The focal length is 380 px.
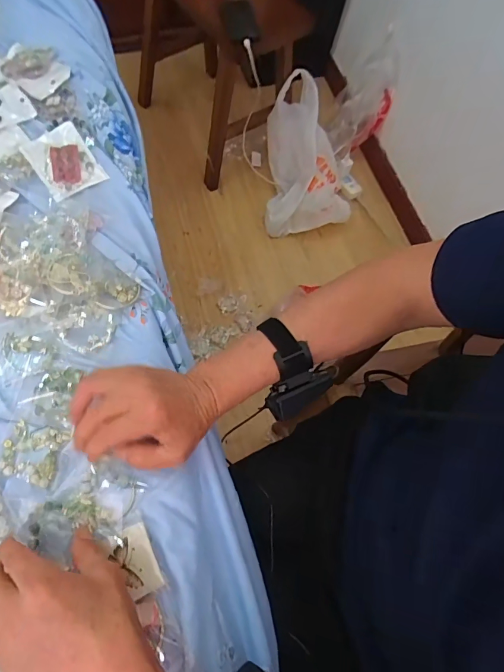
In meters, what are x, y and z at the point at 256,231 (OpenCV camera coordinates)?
(-0.006, -0.353, 1.401)

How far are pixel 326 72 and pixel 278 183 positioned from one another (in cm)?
54.7

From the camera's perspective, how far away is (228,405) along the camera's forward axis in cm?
36.7

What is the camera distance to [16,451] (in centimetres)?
32.0

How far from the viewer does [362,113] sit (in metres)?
1.430

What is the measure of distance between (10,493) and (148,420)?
0.153 metres

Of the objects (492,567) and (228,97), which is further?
(228,97)

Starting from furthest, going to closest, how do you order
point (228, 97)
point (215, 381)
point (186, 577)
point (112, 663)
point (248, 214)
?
1. point (248, 214)
2. point (228, 97)
3. point (215, 381)
4. point (186, 577)
5. point (112, 663)

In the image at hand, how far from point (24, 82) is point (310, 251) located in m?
1.019

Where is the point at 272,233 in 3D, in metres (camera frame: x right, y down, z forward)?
(0.051, -0.337, 1.376)

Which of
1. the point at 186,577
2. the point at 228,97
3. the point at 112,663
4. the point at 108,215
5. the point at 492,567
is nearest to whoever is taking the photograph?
the point at 112,663

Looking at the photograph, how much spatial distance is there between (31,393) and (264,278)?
3.525ft

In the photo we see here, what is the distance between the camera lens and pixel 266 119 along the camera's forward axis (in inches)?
53.37

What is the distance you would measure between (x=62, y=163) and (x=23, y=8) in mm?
326

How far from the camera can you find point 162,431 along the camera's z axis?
31.1 cm

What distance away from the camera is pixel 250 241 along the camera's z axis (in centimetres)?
137.8

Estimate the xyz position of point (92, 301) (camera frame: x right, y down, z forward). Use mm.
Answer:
(-175, -35, 391)

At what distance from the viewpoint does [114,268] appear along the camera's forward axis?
42.9 cm

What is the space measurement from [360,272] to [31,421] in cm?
35.5

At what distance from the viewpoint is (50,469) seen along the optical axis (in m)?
0.321

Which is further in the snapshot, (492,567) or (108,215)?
(108,215)

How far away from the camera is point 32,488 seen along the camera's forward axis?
0.308 meters

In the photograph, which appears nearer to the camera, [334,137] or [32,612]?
[32,612]
